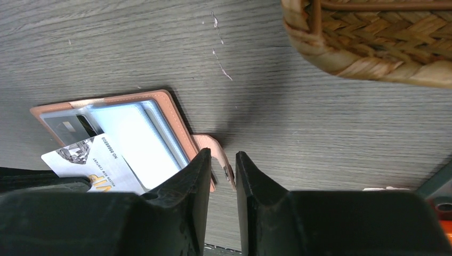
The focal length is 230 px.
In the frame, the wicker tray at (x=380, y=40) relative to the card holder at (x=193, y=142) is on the right.
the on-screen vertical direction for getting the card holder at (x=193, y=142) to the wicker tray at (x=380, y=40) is up
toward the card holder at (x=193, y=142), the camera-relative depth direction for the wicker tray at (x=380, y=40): farther
